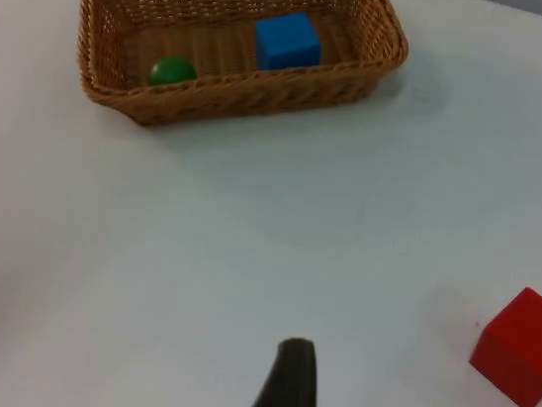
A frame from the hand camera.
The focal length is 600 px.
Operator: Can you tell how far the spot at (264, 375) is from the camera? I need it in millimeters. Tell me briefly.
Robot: It's about 411 mm away.
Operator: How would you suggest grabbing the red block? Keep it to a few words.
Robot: Grip it by opposite sides
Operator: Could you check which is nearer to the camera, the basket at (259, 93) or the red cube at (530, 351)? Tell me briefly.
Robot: The red cube is closer.
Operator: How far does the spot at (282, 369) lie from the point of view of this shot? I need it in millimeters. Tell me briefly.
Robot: 100 mm, roughly.
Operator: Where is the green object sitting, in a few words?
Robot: In the basket
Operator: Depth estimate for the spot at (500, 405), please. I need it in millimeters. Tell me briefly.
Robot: It's about 392 mm away.
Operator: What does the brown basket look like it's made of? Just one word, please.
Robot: Wicker
